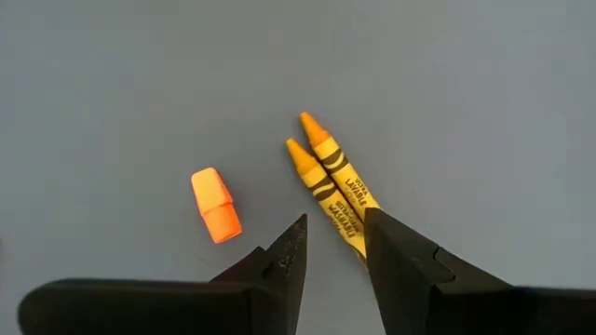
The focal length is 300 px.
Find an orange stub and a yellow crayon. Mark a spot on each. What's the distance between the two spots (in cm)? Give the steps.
Orange stub: pixel (211, 194), depth ~ 10.2 cm
Yellow crayon: pixel (330, 198), depth ~ 11.0 cm
Gap in the image plane ~ 4.1 cm
Depth gap = 11.0 - 10.2 = 0.8 cm
Straight-line distance = sqrt(gap in the image plane**2 + depth gap**2) = sqrt(4.1**2 + 0.8**2) = 4.2 cm
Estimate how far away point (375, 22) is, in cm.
12.0
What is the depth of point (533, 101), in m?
0.14
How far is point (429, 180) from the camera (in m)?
0.13
